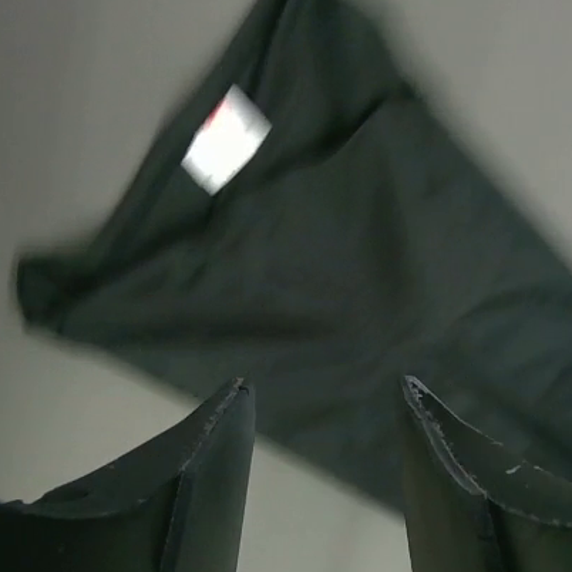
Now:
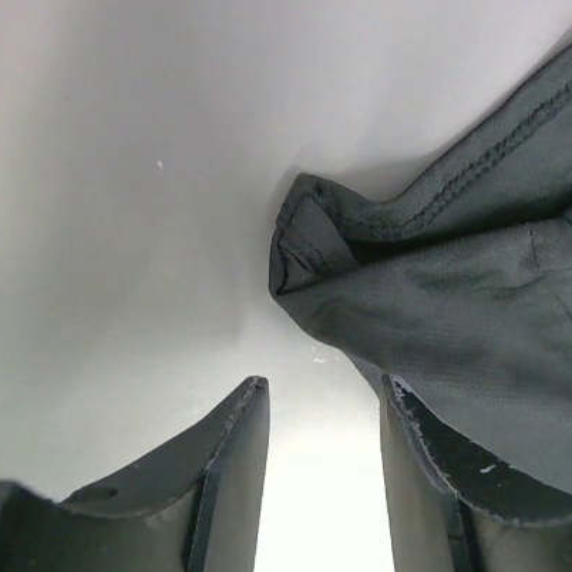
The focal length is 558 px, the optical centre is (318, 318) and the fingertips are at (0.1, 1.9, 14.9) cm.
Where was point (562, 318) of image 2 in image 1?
[236, 287]
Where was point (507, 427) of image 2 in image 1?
[222, 364]
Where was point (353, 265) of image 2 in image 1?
[74, 300]
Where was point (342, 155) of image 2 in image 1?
[47, 236]
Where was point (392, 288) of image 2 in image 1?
[105, 302]
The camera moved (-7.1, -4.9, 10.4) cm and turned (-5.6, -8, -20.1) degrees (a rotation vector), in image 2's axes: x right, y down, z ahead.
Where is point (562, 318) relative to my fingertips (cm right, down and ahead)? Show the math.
In image 1: (236, 287)
Lens distortion: small
Without the rotation = (236, 287) rotated by (5.6, 8, 20.1) degrees = (338, 220)
Shift in x = 338 - 562 = -224 px
Pixels from centre = 338 - 318 = 20 px
Depth = (focal length × move right - pixels from centre × move ahead) / shift = (558 × (-7.1) - 20 × 10.4) / (-224) = (-3961.8 - 208) / (-224) = -4169.8 / (-224) = 18.6 cm
Right of the camera = (x - centre x) × depth / focal length = (562 - 318) × 18.6 / 558 = 8.1 cm
Down from the camera = (y - centre y) × depth / focal length = (318 - 318) × 18.6 / 558 = 0.0 cm
From the fingertips = (right, down, depth) - fingertips = (8.1, 0.0, 18.6) - (0.1, 1.9, 14.9) = (8.0, -1.9, 3.7) cm
If I closed now, would that point be between the fingertips? no
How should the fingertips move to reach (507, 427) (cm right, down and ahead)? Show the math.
In image 1: (222, 364)
Lens distortion: small
Without the rotation = (222, 364) rotated by (5.6, 8, 20.1) degrees = (299, 288)
Shift in x = 299 - 507 = -208 px
Pixels from centre = 299 - 318 = -19 px
Depth = (focal length × move right - pixels from centre × move ahead) / shift = (558 × (-7.1) - (-19) × 10.4) / (-208) = (-3961.8 - (-197.6)) / (-208) = -3764.2 / (-208) = 18.1 cm
Right of the camera = (x - centre x) × depth / focal length = (507 - 318) × 18.1 / 558 = 6.1 cm
Down from the camera = (y - centre y) × depth / focal length = (427 - 318) × 18.1 / 558 = 3.5 cm
From the fingertips = (right, down, depth) - fingertips = (6.1, 3.5, 18.1) - (0.1, 1.9, 14.9) = (6.0, 1.6, 3.2) cm
If I closed now, would that point be between the fingertips? no
